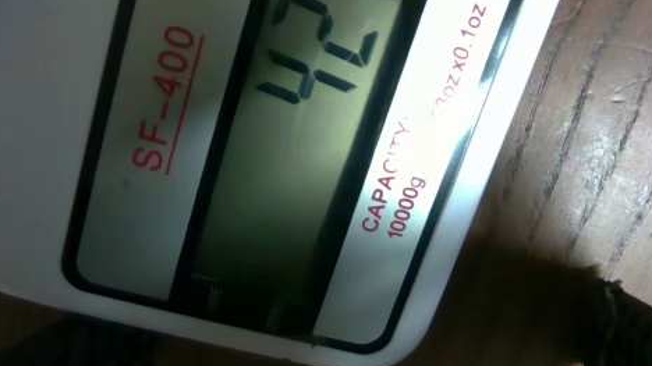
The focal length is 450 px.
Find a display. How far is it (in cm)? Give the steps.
Pixel: (330, 17)
Edges: (234, 116), (349, 152)
Apparent span = √((349 - 234)² + (152 - 116)²) = 121 px
Real span ≈ 1.9 cm
Distance from the camera = focal length · real span / apparent span = 450 · 1.9 / 121 = 7.1 cm
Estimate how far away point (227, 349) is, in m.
0.095
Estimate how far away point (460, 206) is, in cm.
8.0
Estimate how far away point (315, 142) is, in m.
0.074
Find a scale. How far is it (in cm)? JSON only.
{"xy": [224, 75], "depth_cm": 7.0}
